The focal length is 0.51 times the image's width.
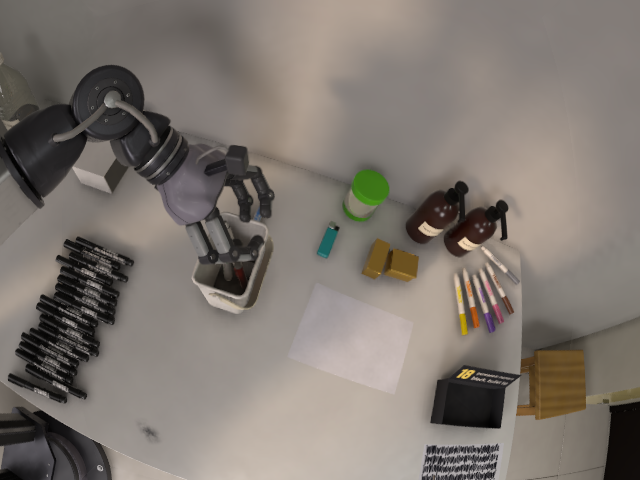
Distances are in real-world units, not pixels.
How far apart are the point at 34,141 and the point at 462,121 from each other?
584 mm

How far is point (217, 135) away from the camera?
26.90 inches

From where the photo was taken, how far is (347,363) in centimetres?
55.5

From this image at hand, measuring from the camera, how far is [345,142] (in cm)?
62.3

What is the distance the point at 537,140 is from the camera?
480 mm

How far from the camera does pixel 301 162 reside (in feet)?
2.314

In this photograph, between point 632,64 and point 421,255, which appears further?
point 421,255

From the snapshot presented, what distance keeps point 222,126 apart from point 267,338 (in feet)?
1.455

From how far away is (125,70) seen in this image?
0.740ft

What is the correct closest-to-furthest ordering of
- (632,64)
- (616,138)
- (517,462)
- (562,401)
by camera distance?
(632,64) → (616,138) → (562,401) → (517,462)

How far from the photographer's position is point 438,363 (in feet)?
1.938

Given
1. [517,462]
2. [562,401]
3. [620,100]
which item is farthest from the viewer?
[517,462]

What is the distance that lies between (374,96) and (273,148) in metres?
0.262

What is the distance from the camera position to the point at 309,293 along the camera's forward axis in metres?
0.597

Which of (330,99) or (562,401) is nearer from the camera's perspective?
(330,99)

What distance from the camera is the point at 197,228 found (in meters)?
0.353

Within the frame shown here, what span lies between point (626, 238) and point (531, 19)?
2.153ft

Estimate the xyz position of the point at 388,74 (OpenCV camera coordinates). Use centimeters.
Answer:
(10.8, -26.1, 46.7)

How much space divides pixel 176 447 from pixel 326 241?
0.467m

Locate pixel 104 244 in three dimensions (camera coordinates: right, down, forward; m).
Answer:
(-0.415, 0.009, 0.539)

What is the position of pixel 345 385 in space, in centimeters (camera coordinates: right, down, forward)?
(4.5, 25.5, 53.7)

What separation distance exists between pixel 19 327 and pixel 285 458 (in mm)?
550

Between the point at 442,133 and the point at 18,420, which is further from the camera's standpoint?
the point at 18,420
